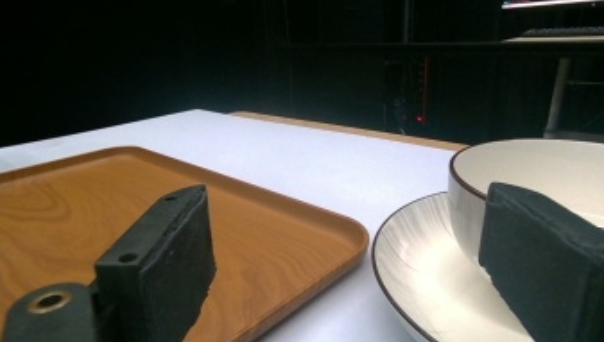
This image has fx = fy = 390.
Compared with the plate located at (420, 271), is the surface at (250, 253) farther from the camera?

Yes

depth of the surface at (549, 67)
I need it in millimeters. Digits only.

1550

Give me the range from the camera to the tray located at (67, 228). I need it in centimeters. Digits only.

30.2

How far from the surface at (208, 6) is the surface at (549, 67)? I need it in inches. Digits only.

53.5

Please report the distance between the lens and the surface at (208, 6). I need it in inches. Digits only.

57.9

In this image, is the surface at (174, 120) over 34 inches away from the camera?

No

